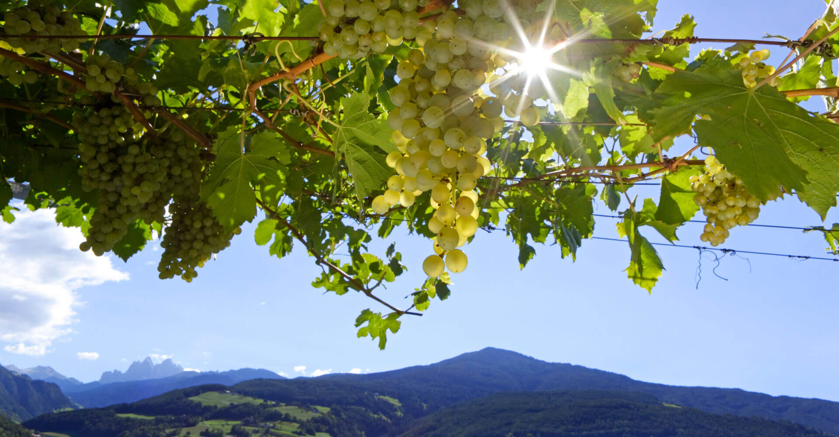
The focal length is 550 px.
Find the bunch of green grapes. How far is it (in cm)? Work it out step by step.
Location: (128, 173)
Edges: (112, 248), (128, 112)
Size in the image = sqrt((128 - 112)^2 + (248 - 112)^2) = 137 px
True size: about 19.9 cm
Depth = focal length * true size / size in the image = 550 * 19.9 / 137 = 79.9 cm
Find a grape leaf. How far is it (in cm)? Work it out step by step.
Location: (362, 144)
Edges: (354, 92), (372, 191)
Size in the image = sqrt((372 - 354)^2 + (191 - 92)^2) = 101 px
True size: about 11.0 cm
Depth = focal length * true size / size in the image = 550 * 11.0 / 101 = 59.9 cm
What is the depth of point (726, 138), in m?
0.446
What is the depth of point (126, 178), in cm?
78.5
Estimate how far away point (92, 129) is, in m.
0.757
